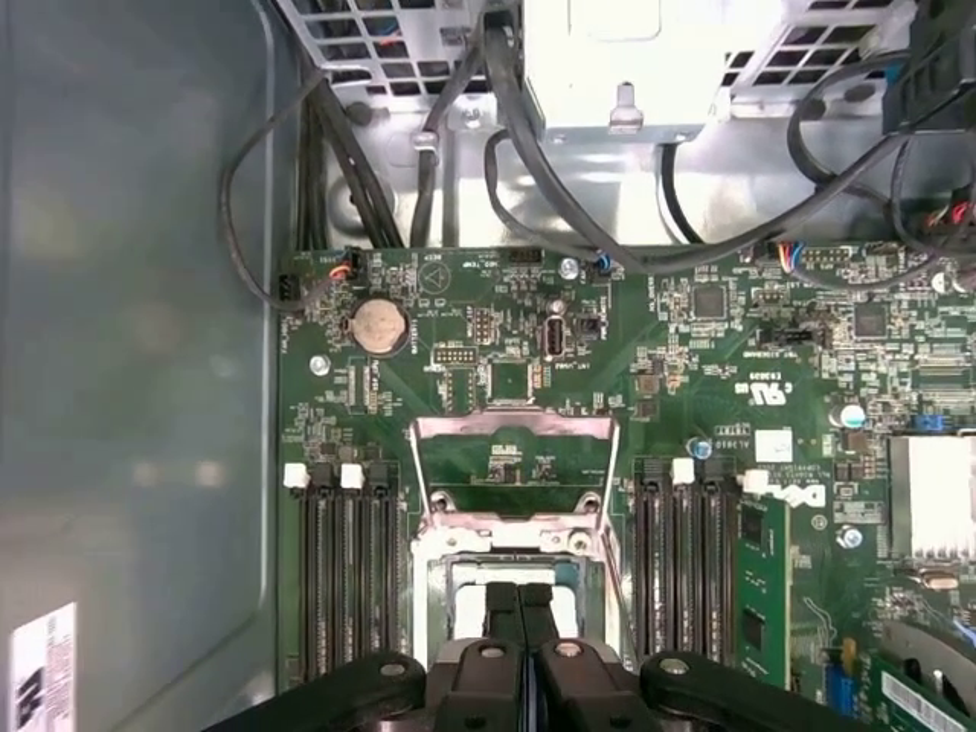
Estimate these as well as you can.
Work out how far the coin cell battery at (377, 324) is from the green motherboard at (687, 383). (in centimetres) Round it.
They're about 12 centimetres apart.
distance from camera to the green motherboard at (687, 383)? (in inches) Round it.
Somewhere near 9 inches.
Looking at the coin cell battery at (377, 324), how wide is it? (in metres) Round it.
Around 0.02 metres across.
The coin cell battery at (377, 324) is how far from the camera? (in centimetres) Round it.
Somewhere near 22 centimetres.
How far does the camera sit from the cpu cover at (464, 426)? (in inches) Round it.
It's roughly 9 inches from the lens.
